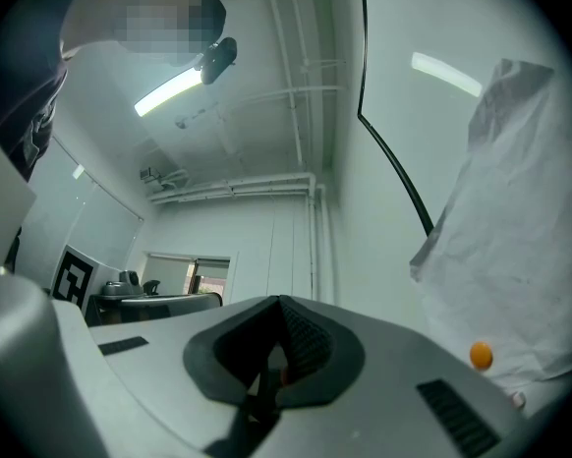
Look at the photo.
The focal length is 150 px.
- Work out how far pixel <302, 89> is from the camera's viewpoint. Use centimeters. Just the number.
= 113
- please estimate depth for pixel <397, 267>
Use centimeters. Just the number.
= 76
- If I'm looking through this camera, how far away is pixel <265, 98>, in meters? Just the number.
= 1.63
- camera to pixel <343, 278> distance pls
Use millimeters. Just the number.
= 1662
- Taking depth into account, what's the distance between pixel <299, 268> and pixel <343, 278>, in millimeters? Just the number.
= 544
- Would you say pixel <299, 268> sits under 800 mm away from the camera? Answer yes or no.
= No
